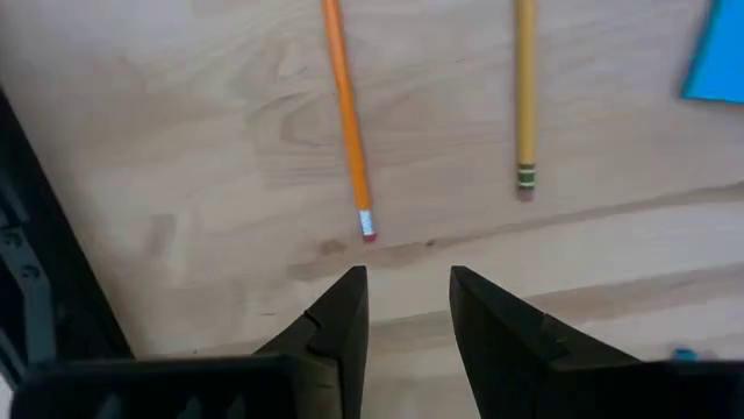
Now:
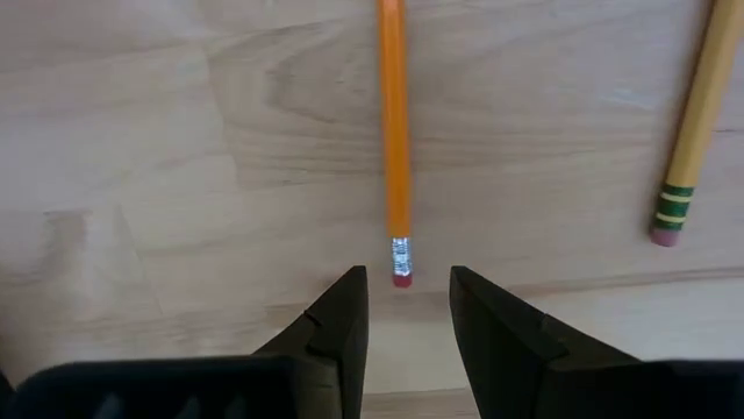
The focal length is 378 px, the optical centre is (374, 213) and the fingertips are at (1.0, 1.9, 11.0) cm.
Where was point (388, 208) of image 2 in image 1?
[355, 193]
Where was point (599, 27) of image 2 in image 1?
[459, 79]
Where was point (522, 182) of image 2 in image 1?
[434, 170]
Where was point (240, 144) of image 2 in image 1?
[266, 164]
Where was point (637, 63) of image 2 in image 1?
[485, 96]
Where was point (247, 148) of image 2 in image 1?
[270, 166]
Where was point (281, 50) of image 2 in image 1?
[287, 108]
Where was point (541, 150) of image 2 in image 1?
[442, 150]
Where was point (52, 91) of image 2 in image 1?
[156, 144]
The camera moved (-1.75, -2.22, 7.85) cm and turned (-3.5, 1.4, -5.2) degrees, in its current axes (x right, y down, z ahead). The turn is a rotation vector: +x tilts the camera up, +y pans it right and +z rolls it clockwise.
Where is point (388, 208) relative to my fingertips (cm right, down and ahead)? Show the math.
In image 1: (355, 193)
Lens distortion: small
Without the rotation = (355, 193) rotated by (3.5, -1.4, 5.2) degrees = (349, 168)
Parallax in y = 168 - 208 = -40 px
Pixels from centre = 168 - 213 = -45 px
Depth = (focal length · move down - pixels from centre · move ahead) / parallax = (378 · (-2.22) - (-45) · 7.85) / (-40) = (-839.16 - (-353.25)) / (-40) = -485.91 / (-40) = 12.1 cm
Right of the camera = (x - centre x) · depth / focal length = (388 - 374) · 12.1 / 378 = 0.4 cm
Down from the camera = (y - centre y) · depth / focal length = (208 - 213) · 12.1 / 378 = -0.2 cm
From the fingertips = (right, down, depth) - fingertips = (0.4, -0.2, 12.1) - (1.0, 1.9, 11.0) = (-0.6, -2.1, 1.1) cm
Between the fingers? no
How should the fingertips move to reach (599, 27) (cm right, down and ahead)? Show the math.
In image 1: (459, 79)
Lens distortion: small
Without the rotation = (459, 79) rotated by (3.5, -1.4, 5.2) degrees = (464, 61)
Parallax in x = 464 - 599 = -135 px
Pixels from centre = 464 - 374 = 90 px
Depth = (focal length · move right - pixels from centre · move ahead) / parallax = (378 · (-1.75) - 90 · 7.85) / (-135) = (-661.5 - 706.5) / (-135) = -1368 / (-135) = 10.1 cm
Right of the camera = (x - centre x) · depth / focal length = (599 - 374) · 10.1 / 378 = 6.0 cm
Down from the camera = (y - centre y) · depth / focal length = (27 - 213) · 10.1 / 378 = -5.0 cm
From the fingertips = (right, down, depth) - fingertips = (6.0, -5.0, 10.1) - (1.0, 1.9, 11.0) = (5.0, -6.9, -0.9) cm
Between the fingers? no
